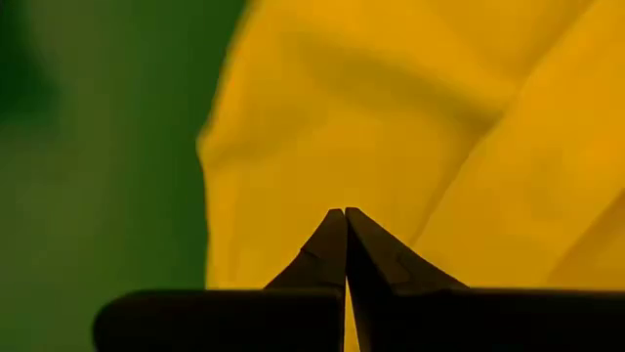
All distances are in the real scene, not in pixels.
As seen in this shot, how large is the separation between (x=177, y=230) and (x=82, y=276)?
0.055 metres

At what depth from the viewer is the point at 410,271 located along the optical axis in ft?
0.210

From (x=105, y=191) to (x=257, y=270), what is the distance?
0.088 metres

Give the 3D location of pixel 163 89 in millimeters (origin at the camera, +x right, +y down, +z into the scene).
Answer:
(-75, -44, 159)

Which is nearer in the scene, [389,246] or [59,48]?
[389,246]

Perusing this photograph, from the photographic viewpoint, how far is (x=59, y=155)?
0.162 m

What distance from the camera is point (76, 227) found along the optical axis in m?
0.161

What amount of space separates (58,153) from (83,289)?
0.072 meters

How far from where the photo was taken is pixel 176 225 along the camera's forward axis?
15.9 centimetres

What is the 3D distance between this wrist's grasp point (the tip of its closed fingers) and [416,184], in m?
0.056

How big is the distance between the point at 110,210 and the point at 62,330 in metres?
0.066

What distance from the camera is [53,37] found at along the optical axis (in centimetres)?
16.4

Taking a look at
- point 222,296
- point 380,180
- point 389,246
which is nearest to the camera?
point 222,296

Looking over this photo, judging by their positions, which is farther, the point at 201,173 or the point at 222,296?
the point at 201,173

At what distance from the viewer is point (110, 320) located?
34 millimetres

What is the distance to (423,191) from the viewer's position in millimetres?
147

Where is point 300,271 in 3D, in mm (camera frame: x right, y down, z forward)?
(-2, 19, 64)

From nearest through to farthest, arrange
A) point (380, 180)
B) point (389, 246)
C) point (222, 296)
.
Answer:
point (222, 296), point (389, 246), point (380, 180)

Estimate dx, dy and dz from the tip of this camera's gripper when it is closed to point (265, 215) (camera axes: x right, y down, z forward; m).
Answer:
(-0.033, 0.000, 0.044)

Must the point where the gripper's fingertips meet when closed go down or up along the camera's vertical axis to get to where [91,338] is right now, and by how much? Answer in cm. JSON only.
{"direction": "down", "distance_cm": 6.4}

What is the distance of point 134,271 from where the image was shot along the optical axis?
0.522 ft

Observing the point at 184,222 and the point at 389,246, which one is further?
the point at 184,222

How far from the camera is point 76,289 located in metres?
0.161

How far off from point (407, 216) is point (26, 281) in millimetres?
196

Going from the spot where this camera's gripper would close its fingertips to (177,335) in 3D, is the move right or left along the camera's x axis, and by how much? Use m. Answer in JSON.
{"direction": "left", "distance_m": 0.026}

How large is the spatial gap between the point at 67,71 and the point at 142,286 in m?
0.117

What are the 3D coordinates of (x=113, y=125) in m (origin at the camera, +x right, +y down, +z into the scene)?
(-0.101, -0.026, 0.161)
